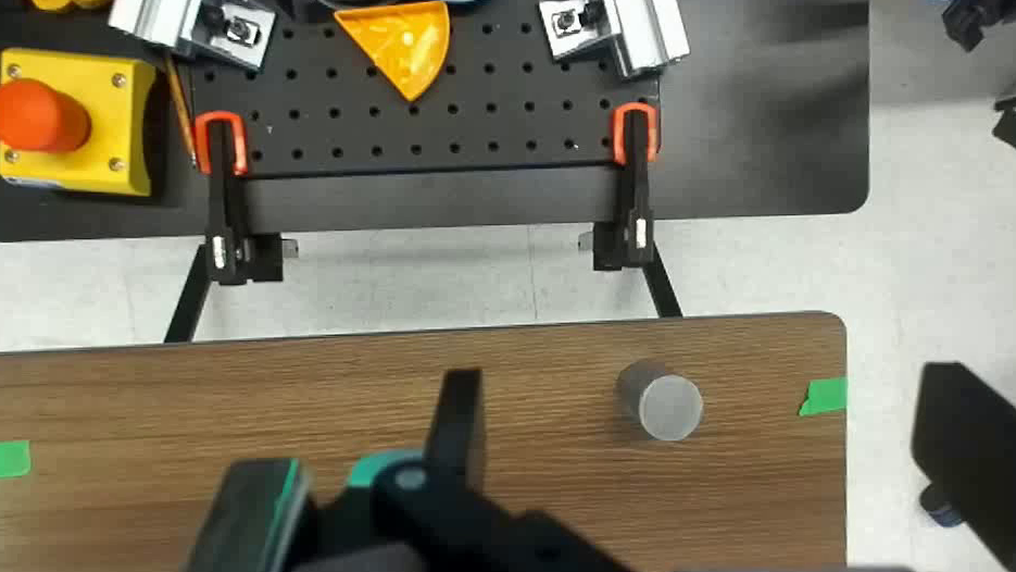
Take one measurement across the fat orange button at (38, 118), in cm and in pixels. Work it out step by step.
True size ≈ 3.6 cm
Endpoints: (33, 152), (44, 83)
Apparent size = √((44 - 33)² + (152 - 83)²) = 70 px
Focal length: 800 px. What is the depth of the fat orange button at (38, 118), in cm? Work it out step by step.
Distance = focal length · true size / apparent size = 800 · 3.6 / 70 = 41.1 cm
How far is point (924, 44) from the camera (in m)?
1.28
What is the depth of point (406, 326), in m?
1.23
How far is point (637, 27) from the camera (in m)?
0.51
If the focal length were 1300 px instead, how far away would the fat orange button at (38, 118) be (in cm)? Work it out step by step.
Distance = focal length · true size / apparent size = 1300 · 3.6 / 70 = 66.9 cm
